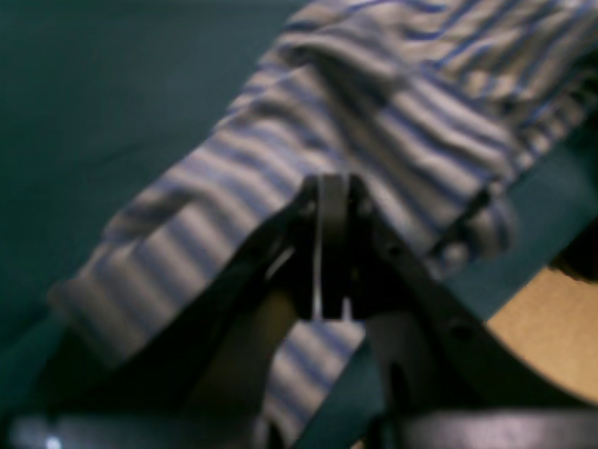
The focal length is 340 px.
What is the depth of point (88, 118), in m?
0.198
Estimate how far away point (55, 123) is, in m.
0.195
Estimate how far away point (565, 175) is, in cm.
23.7
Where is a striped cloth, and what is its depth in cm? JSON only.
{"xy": [507, 61], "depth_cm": 23.2}
